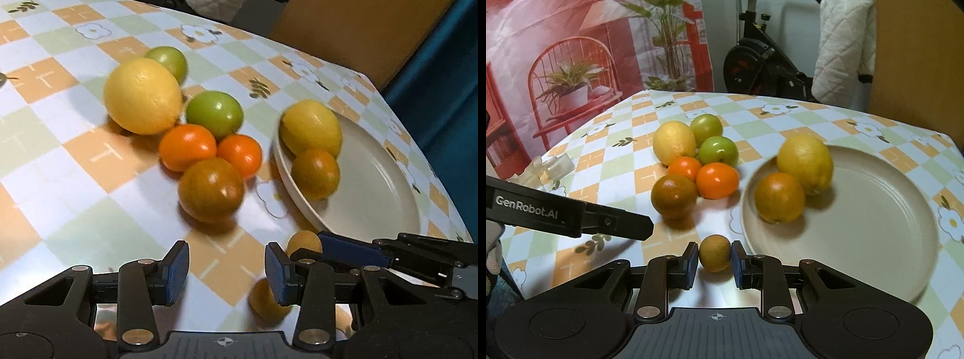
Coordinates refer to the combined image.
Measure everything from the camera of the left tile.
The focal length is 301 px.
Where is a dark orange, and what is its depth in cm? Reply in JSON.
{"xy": [210, 189], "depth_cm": 18.3}
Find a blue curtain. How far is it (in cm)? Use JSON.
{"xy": [473, 67], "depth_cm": 46.2}
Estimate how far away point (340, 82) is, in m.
0.504
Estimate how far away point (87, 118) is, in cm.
21.9
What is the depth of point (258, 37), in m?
0.480
